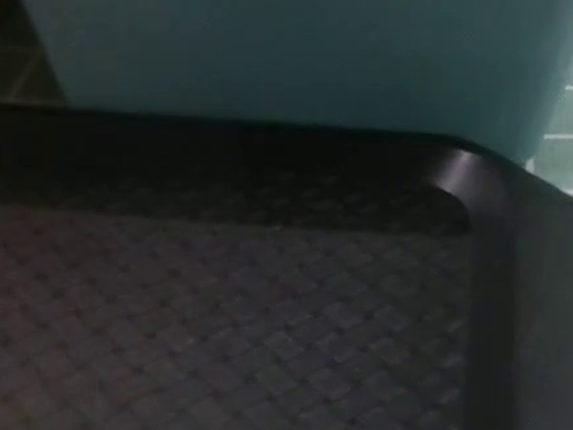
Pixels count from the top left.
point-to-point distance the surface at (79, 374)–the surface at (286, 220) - 90 millimeters
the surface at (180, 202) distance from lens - 408 millimeters
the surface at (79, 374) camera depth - 341 millimeters
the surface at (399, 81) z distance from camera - 406 millimeters
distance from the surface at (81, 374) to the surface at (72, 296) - 35 millimeters
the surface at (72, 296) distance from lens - 370 millimeters
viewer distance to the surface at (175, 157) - 426 millimeters
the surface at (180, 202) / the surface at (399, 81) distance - 83 millimeters
